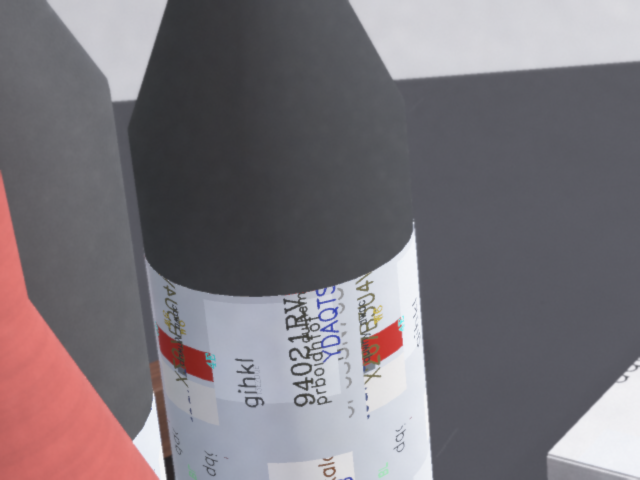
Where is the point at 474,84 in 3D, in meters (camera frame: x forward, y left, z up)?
(1.045, -0.082, 0.083)

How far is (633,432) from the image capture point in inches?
27.61

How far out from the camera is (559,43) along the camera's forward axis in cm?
108.9

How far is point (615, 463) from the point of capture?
2.245 feet

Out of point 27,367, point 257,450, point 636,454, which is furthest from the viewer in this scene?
point 636,454

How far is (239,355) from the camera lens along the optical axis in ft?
1.730

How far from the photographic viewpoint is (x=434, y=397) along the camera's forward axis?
29.80 inches

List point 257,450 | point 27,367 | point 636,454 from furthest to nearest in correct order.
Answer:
point 636,454
point 257,450
point 27,367

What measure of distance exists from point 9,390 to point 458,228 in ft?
1.903

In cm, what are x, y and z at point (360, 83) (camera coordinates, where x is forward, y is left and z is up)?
(51.3, -1.1, 4.1)

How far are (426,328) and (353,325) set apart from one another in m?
0.282

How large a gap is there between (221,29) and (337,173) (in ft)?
0.156

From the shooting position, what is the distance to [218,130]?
50.3cm

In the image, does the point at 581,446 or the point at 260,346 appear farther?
the point at 581,446

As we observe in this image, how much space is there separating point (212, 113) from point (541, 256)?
0.376m

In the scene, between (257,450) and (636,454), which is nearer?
(257,450)

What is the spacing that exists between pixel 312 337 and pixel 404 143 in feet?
0.190

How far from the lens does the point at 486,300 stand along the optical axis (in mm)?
825

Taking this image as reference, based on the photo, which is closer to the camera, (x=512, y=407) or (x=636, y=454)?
(x=636, y=454)

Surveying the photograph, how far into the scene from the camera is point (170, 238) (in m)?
0.523

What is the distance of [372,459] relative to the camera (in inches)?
21.54

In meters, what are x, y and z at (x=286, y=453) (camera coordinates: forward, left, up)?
(0.539, 0.009, -0.059)

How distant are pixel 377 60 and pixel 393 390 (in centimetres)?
9.2
